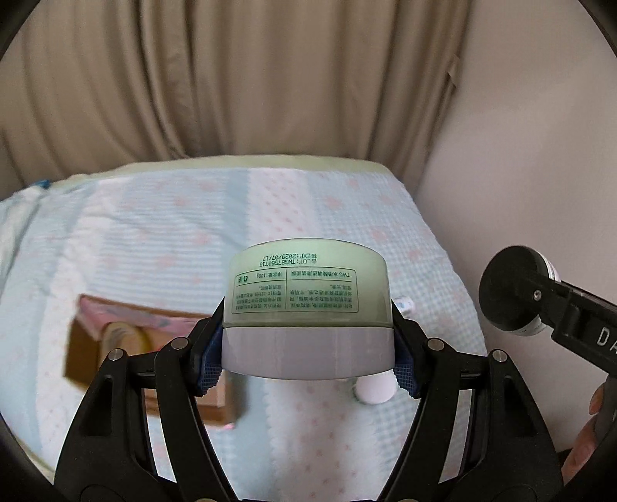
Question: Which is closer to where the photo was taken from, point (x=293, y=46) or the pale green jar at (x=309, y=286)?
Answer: The pale green jar at (x=309, y=286)

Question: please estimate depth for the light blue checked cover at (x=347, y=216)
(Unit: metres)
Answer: About 0.628 metres

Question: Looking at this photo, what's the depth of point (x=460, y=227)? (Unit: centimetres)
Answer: About 69.6 centimetres

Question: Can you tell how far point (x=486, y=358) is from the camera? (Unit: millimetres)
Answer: About 62 millimetres

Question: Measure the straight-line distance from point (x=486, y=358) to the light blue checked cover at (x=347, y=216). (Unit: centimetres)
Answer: About 57.7 centimetres

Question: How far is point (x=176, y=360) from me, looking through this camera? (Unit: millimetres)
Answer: About 63 millimetres

